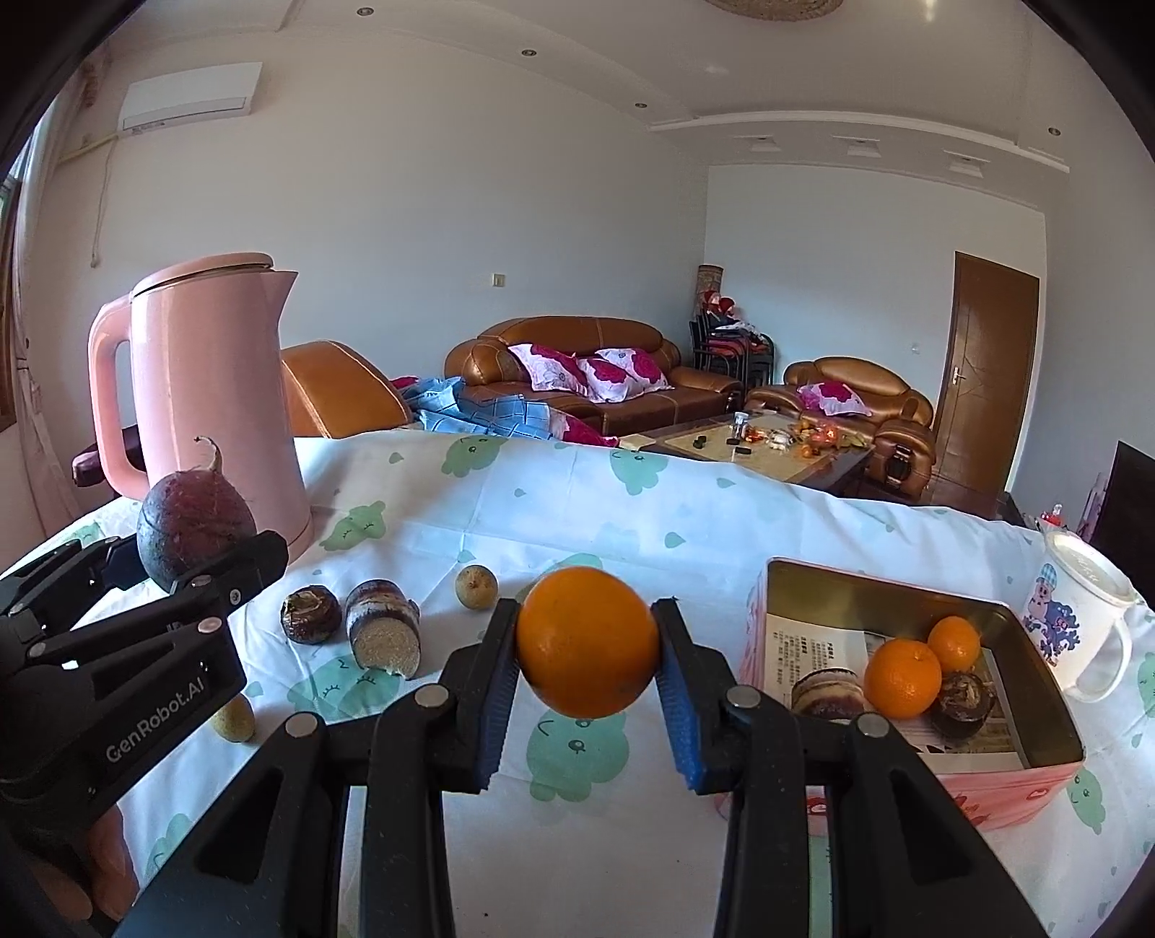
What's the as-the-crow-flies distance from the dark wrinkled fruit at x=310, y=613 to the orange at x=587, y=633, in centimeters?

19.6 centimeters

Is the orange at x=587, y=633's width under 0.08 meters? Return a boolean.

true

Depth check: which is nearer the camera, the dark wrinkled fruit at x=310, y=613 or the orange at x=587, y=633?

the orange

